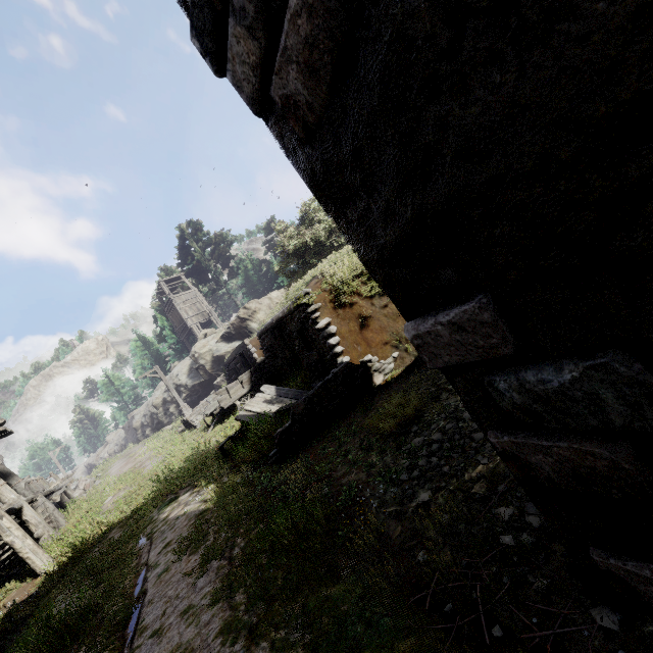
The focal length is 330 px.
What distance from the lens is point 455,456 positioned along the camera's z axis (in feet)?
13.6

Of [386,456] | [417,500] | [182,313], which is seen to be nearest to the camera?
[417,500]

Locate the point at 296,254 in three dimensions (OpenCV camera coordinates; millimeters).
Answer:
(-2067, -4940, 22422)

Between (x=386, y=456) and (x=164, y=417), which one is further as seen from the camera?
(x=164, y=417)

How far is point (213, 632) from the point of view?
3.56 m

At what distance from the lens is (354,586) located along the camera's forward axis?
3273 mm

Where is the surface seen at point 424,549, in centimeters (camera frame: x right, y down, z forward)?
(96, 218, 320)

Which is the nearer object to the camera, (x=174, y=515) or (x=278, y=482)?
(x=278, y=482)

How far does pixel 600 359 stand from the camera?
52.9 inches

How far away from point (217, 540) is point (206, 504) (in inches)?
75.5

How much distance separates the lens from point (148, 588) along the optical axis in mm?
5293

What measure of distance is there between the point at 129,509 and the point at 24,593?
303cm

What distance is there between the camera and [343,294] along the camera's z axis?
8953 mm

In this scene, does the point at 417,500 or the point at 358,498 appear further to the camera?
the point at 358,498

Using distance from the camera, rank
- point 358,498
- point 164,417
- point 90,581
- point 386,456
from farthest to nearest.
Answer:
point 164,417 > point 90,581 > point 386,456 > point 358,498

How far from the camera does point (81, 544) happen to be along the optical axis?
28.7 feet

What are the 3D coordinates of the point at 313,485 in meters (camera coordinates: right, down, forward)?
(-0.20, 2.52, 5.19)

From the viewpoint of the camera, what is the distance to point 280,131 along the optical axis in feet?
7.02

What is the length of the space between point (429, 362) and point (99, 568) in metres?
8.71

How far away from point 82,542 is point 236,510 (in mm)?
6066

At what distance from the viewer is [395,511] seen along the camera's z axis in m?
3.88

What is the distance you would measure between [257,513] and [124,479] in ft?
44.9

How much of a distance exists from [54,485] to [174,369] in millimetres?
17235
